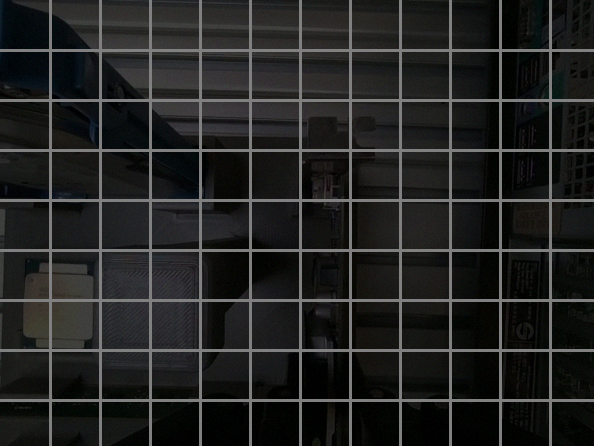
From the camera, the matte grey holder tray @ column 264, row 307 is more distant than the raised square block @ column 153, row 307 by 142mm.
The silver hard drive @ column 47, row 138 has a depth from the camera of 102mm.
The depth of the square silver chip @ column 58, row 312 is 209mm.
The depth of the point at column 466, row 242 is 229mm.
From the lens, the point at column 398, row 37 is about 232mm away.
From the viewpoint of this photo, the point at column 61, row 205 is 217mm away.
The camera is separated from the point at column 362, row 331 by 230mm.
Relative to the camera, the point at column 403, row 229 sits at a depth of 230mm.
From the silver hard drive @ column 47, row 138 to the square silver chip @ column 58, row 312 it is 147mm.
